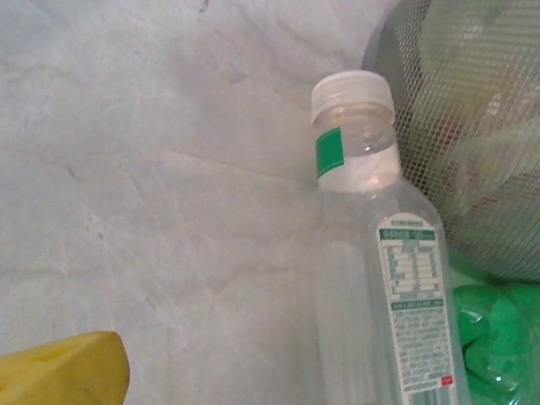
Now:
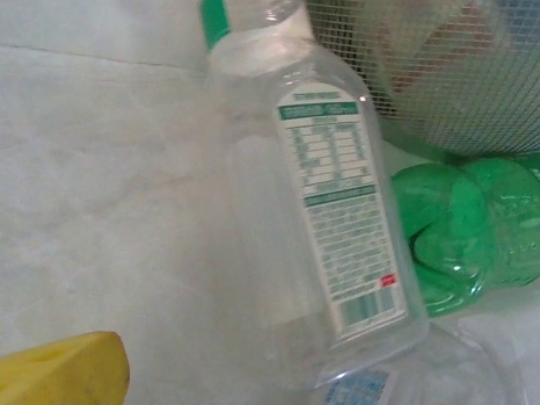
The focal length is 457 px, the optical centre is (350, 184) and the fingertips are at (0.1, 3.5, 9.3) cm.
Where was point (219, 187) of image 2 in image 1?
[306, 280]
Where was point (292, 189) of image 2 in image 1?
[384, 295]
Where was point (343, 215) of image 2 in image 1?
[418, 320]
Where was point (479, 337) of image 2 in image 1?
out of view
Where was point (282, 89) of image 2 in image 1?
[381, 215]
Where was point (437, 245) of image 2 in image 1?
[484, 356]
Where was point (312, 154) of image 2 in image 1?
[399, 269]
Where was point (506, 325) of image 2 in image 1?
out of view
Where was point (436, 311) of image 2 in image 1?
out of view
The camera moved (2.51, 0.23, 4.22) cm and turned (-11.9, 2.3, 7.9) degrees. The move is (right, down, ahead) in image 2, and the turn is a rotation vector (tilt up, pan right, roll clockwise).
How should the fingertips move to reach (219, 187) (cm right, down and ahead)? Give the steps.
Match in image 1: (306, 280)
Lens distortion: small
Corrected for the turn = (306, 280) rotated by (11.9, -2.3, -7.9) degrees = (296, 190)
Shift in x = 296 − 219 = 77 px
Pixels from centre = 296 − 350 = -54 px
Depth = (focal length × move right − pixels from centre × move ahead) / shift = (457 × 2.51 − (-54) × 4.22) / 77 = (1147.07 − (-227.88)) / 77 = 1374.95 / 77 = 17.9 cm
Right of the camera = (x − centre x) × depth / focal length = (219 − 350) × 17.9 / 457 = -5.1 cm
Down from the camera = (y − centre y) × depth / focal length = (187 − 184) × 17.9 / 457 = 0.1 cm
Offset = (right, down, depth) − fingertips = (-5.1, 0.1, 17.9) − (0.1, 3.5, 9.3) = (-5.2, -3.4, 8.6) cm
Between the fingers? no
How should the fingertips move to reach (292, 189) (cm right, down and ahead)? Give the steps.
Match in image 1: (384, 295)
Lens distortion: small
Corrected for the turn = (384, 295) rotated by (11.9, -2.3, -7.9) degrees = (373, 194)
Shift in x = 373 − 292 = 81 px
Pixels from centre = 373 − 350 = 23 px
Depth = (focal length × move right − pixels from centre × move ahead) / shift = (457 × 2.51 − 23 × 4.22) / 81 = (1147.07 − 97.06) / 81 = 1050.01 / 81 = 13.0 cm
Right of the camera = (x − centre x) × depth / focal length = (292 − 350) × 13.0 / 457 = -1.6 cm
Down from the camera = (y − centre y) × depth / focal length = (189 − 184) × 13.0 / 457 = 0.1 cm
Offset = (right, down, depth) − fingertips = (-1.6, 0.1, 13.0) − (0.1, 3.5, 9.3) = (-1.7, -3.4, 3.7) cm
Between the fingers? no
